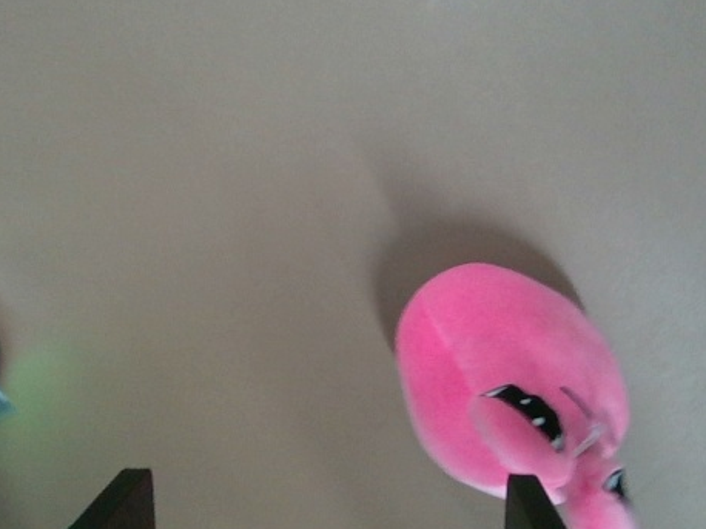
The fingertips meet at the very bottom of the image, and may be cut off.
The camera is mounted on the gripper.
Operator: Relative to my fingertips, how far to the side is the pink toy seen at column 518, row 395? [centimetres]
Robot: Right 9.0 cm
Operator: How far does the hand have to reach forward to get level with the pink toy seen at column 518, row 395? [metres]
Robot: 0.152 m
